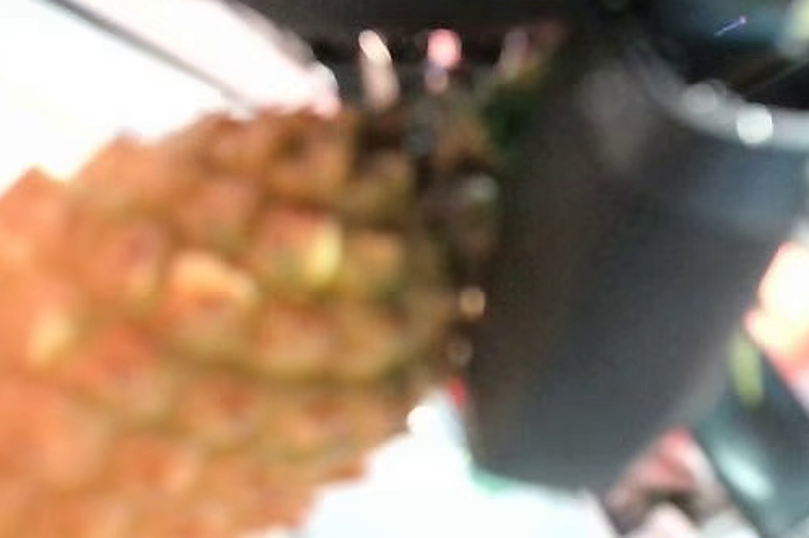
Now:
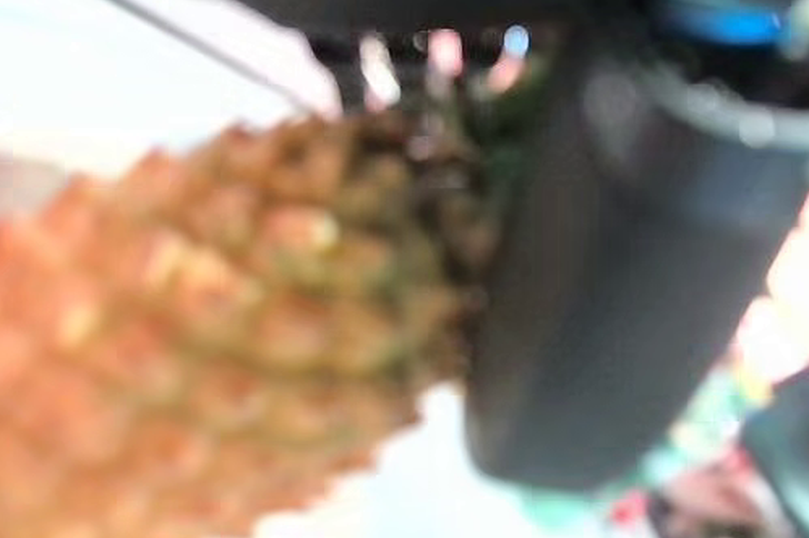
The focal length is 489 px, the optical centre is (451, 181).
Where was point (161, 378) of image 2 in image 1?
moved
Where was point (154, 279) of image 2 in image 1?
moved
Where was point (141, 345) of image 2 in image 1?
moved
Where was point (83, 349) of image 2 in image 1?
moved
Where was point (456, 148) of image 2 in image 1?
moved
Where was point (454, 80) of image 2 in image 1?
moved
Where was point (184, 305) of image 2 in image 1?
moved
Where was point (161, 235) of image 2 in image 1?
moved
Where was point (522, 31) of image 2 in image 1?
on the gripper
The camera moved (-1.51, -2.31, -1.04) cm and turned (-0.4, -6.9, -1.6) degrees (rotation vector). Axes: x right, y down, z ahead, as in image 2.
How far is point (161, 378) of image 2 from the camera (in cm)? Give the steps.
Same point in image 1: it moved, so can't triangulate
Depth by eye ≈ 6.7 cm
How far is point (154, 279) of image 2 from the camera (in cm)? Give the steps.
Same point in image 1: it moved, so can't triangulate
Depth by eye ≈ 6.8 cm
